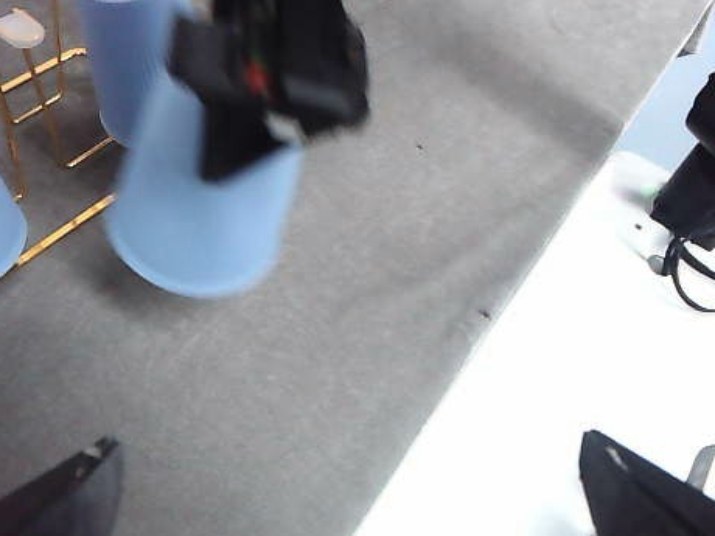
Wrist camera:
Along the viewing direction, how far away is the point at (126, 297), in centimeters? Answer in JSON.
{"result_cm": 44.6}
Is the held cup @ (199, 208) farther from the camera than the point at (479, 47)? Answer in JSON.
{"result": false}
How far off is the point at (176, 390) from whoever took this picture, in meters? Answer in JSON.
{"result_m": 0.417}
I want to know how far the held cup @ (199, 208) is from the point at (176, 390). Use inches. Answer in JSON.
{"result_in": 5.9}
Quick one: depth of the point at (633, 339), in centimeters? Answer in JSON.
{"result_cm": 50.2}
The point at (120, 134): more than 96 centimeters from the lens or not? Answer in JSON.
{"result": false}
